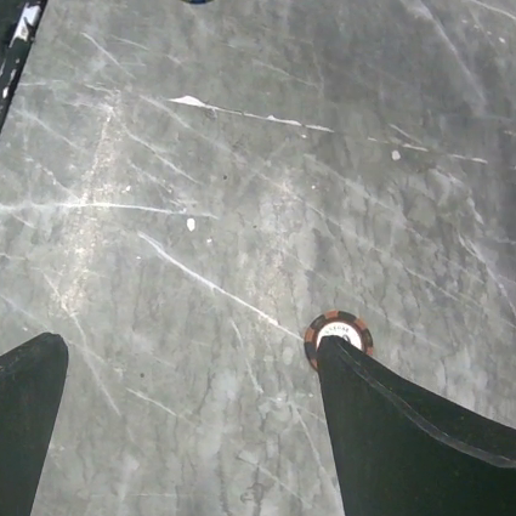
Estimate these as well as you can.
**Question:** What's the remaining forward stroke to the poker chip at column 335, row 323?
A. 14.4 in
B. 2.1 in
C. 4.0 in
D. 7.5 in
**Answer:** C

**Question:** Lateral shift needed to align the end effector with the poker chip at column 335, row 323?
A. 3.2 in right
B. 3.2 in left
**Answer:** A

